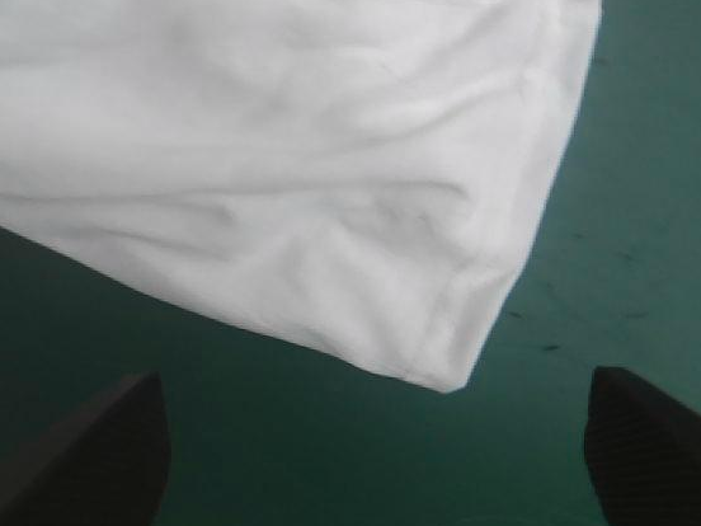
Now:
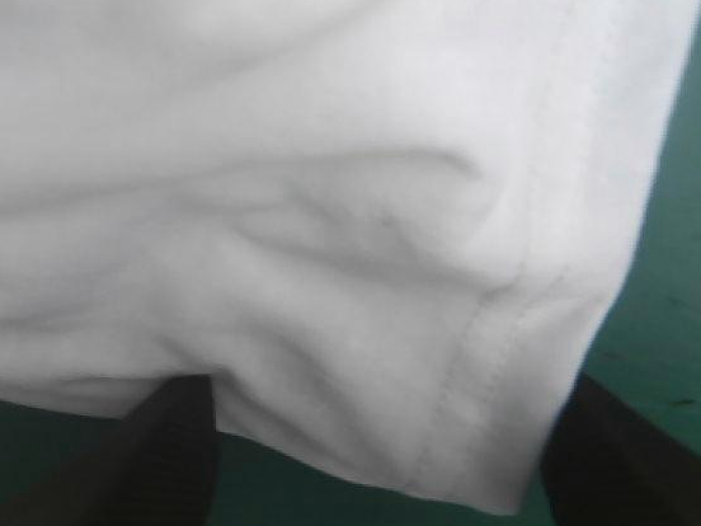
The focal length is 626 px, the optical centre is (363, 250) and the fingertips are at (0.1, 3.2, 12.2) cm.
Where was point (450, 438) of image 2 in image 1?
[434, 343]
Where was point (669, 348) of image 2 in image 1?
[545, 313]
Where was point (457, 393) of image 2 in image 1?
[440, 319]
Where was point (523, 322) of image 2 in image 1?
[476, 282]
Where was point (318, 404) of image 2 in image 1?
[364, 323]
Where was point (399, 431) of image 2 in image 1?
[406, 339]
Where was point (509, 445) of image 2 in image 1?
[463, 349]
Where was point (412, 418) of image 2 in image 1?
[414, 332]
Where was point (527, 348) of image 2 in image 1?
[477, 295]
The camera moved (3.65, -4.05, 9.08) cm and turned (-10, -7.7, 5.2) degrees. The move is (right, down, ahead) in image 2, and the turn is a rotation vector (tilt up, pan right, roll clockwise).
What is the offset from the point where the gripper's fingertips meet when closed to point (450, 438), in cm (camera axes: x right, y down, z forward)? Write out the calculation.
In image 1: (434, 343)
Lens distortion: small
Without the rotation = (434, 343) rotated by (10, 7.7, -5.2) degrees = (523, 223)
Parallax in y = 223 − 438 = -215 px
Pixels from centre = 223 − 250 = -27 px
Depth = (focal length × move down − pixels from centre × move ahead) ÷ parallax = (626 × (-4.05) − (-27) × 9.08) ÷ (-215) = (-2535.3 − (-245.16)) ÷ (-215) = -2290.14 ÷ (-215) = 10.7 cm
Right of the camera = (x − centre x) × depth ÷ focal length = (450 − 363) × 10.7 ÷ 626 = 1.5 cm
Down from the camera = (y − centre y) × depth ÷ focal length = (438 − 250) × 10.7 ÷ 626 = 3.2 cm
From the fingertips = (right, down, depth) − fingertips = (1.5, 3.2, 10.7) − (0.1, 3.2, 12.2) = (1.4, 0.0, -1.5) cm
Would the fingertips close on that exact spot? yes
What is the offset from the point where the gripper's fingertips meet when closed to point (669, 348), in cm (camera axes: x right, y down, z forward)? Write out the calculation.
In image 1: (545, 313)
Lens distortion: small
Without the rotation = (545, 313) rotated by (10, 7.7, -5.2) degrees = (641, 182)
Parallax in y = 182 − 348 = -166 px
Pixels from centre = 182 − 250 = -68 px
Depth = (focal length × move down − pixels from centre × move ahead) ÷ parallax = (626 × (-4.05) − (-68) × 9.08) ÷ (-166) = (-2535.3 − (-617.44)) ÷ (-166) = -1917.86 ÷ (-166) = 11.6 cm
Right of the camera = (x − centre x) × depth ÷ focal length = (669 − 363) × 11.6 ÷ 626 = 5.7 cm
Down from the camera = (y − centre y) × depth ÷ focal length = (348 − 250) × 11.6 ÷ 626 = 1.8 cm
From the fingertips = (right, down, depth) − fingertips = (5.7, 1.8, 11.6) − (0.1, 3.2, 12.2) = (5.6, -1.4, -0.6) cm
Would the fingertips close on that exact spot? no
